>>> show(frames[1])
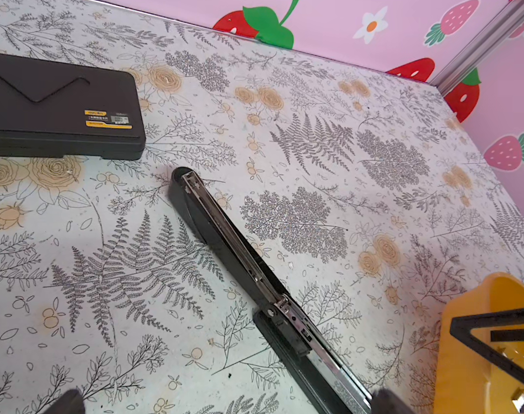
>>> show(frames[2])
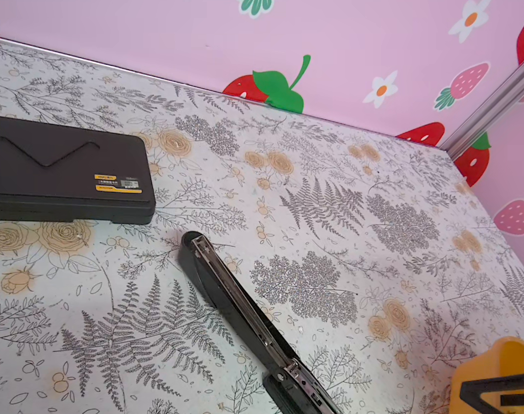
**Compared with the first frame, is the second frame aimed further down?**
No

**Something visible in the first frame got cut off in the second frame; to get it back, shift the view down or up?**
Down

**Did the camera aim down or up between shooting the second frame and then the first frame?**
Down

